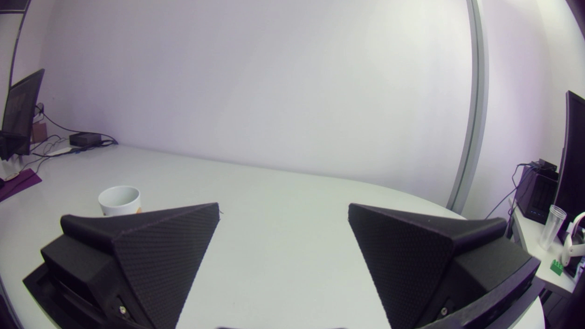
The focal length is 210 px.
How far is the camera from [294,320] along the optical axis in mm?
221

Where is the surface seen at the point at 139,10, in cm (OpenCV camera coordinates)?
(-70.2, -70.2, 58.7)

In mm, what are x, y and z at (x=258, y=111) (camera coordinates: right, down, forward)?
(-119, -184, 715)

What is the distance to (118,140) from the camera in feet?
2.668

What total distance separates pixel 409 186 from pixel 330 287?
0.656 metres

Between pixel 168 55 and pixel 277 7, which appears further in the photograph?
pixel 168 55

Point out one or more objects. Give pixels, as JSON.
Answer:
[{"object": "cup", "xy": [120, 200]}]

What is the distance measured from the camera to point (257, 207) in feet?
1.681

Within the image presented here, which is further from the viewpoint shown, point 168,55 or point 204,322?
point 168,55

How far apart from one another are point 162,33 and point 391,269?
3.194 ft

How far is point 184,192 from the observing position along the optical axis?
0.519m

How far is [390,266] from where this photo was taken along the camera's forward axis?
2.78 inches

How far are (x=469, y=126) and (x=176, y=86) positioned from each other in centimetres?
109.4

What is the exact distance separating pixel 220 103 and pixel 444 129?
890 millimetres

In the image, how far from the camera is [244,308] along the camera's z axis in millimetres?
230

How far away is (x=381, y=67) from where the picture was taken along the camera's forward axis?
0.647 m

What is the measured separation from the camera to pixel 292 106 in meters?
0.702

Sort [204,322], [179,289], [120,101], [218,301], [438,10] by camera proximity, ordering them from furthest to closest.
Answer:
[120,101], [438,10], [218,301], [204,322], [179,289]
